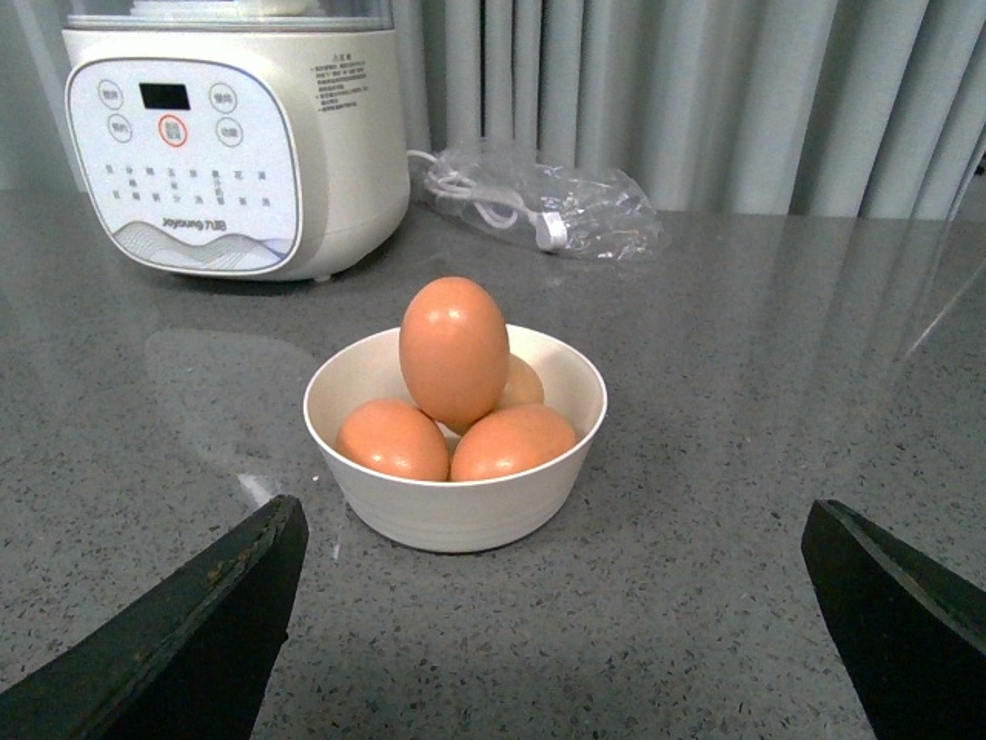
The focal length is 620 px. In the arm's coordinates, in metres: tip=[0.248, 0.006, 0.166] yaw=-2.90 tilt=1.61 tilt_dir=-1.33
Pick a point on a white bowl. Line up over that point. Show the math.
White bowl: at (449, 517)
Going straight down, the gripper lands: below the picture
Error right in the picture ≈ -0.026 m
Error up in the picture ≈ 0.084 m
Picture right, in the arm's axes = (cos(yaw), sin(yaw)) = (cos(-2.90), sin(-2.90)) = (-0.971, -0.239)
Picture up, in the arm's axes = (-sin(yaw), cos(yaw)) = (0.239, -0.971)
Move = error right × picture right + error up × picture up = -0.026 × (-0.971, -0.239) + 0.084 × (0.239, -0.971) = (0.045, -0.075) m
New position = tip + move = (0.248, 0.006) + (0.045, -0.075) = (0.293, -0.069) m
Length of the move = √(0.045² + (-0.075)²) = 0.087 m
Lined up before the move (within 0.02 m)? 0.087 ≥ 0.02, so no
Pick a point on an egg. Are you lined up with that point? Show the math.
Egg: at (453, 352)
Going straight down, the gripper lands: below the picture
Error right in the picture ≈ -0.024 m
Error up in the picture ≈ 0.124 m
Picture right, in the arm's axes = (cos(yaw), sin(yaw)) = (cos(-2.90), sin(-2.90)) = (-0.971, -0.239)
Picture up, in the arm's axes = (-sin(yaw), cos(yaw)) = (0.239, -0.971)
Move = error right × picture right + error up × picture up = -0.024 × (-0.971, -0.239) + 0.124 × (0.239, -0.971) = (0.053, -0.115) m
New position = tip + move = (0.248, 0.006) + (0.053, -0.115) = (0.301, -0.109) m
Length of the move = √(0.053² + (-0.115)²) = 0.127 m
Lined up (within 0.02 m)? 0.127 ≥ 0.02, so no
